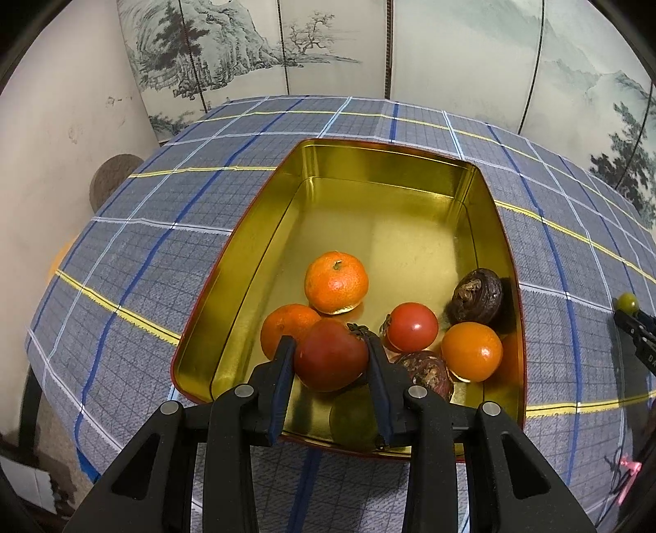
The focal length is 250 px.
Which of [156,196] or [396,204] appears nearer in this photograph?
[396,204]

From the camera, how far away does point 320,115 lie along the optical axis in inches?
15.12

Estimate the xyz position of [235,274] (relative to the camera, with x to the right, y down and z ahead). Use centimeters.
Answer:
(-6.1, -0.2, 15.8)

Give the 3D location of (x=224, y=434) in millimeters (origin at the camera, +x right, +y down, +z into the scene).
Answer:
(-27, 41, 52)

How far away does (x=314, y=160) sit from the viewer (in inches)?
9.20

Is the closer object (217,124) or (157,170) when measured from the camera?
(157,170)

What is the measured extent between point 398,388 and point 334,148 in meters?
0.217

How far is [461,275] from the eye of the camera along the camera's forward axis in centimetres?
18.1

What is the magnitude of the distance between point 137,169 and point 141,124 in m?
1.337

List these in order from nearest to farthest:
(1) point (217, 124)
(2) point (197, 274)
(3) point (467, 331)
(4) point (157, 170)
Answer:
(3) point (467, 331)
(2) point (197, 274)
(4) point (157, 170)
(1) point (217, 124)

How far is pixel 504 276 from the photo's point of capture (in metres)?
0.134

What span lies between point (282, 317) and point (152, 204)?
0.271m

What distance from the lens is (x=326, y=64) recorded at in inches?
27.34

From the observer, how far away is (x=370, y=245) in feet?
0.658

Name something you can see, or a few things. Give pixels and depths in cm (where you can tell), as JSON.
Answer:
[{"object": "small red tomato", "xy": [412, 327], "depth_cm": 13.2}, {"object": "green fruit", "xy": [353, 418], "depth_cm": 10.2}, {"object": "dark red tomato", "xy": [330, 356], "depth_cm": 9.5}, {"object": "smooth orange fruit", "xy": [472, 351], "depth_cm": 11.9}, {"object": "bare cream wall", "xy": [74, 103]}]

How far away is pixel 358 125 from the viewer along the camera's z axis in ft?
1.144

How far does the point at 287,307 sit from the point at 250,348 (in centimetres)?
4.4

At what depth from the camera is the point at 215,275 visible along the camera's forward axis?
5.26 inches
